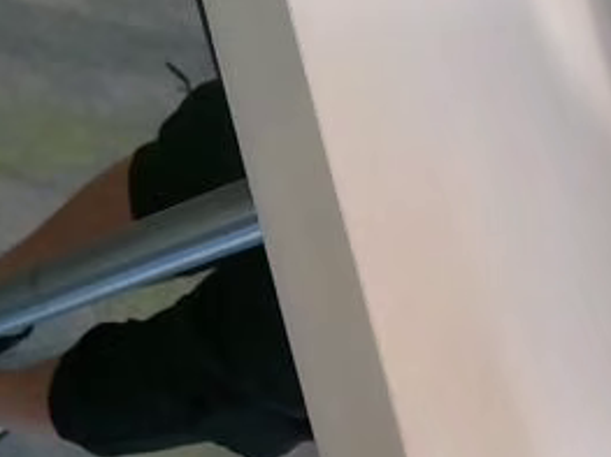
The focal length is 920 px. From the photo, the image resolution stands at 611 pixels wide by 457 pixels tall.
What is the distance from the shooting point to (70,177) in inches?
49.94

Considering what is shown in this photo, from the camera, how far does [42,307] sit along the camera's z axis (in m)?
0.472

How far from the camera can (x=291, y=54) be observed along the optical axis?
0.148 metres

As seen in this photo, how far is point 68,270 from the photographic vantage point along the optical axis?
45.3cm

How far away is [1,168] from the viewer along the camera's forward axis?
118.2 cm

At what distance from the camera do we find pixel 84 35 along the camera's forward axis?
137.4cm

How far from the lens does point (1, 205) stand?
1167mm

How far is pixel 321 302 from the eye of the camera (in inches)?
5.61
